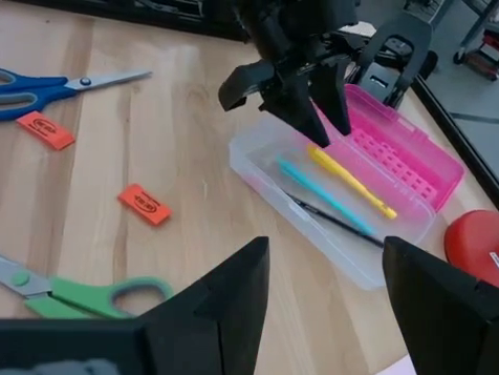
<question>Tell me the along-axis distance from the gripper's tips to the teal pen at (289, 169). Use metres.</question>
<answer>approximately 0.282 m</answer>
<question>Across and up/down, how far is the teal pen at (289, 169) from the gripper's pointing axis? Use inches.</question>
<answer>left 0.6 in / down 2.4 in</answer>
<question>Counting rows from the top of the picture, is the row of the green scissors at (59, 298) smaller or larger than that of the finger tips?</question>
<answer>larger</answer>
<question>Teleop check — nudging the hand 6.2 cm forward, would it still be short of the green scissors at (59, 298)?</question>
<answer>yep</answer>
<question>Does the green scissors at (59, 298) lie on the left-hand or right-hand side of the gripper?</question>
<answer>left</answer>
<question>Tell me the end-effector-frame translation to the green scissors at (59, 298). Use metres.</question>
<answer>left 0.178 m / down 0.100 m / forward 0.101 m</answer>
